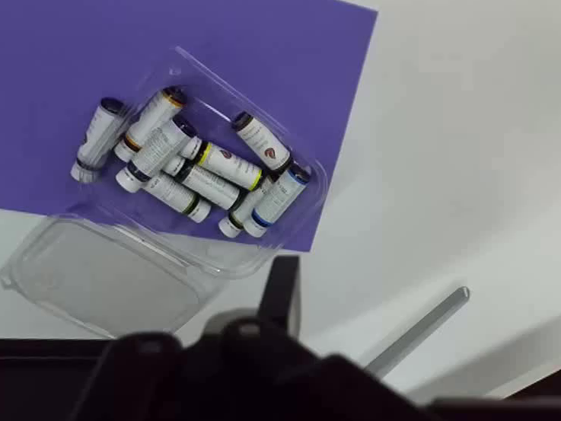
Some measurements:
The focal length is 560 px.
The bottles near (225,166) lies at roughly 0.521 meters from the camera.
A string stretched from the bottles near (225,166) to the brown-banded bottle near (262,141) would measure 0.041 meters.
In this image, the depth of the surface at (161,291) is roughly 0.615 meters.
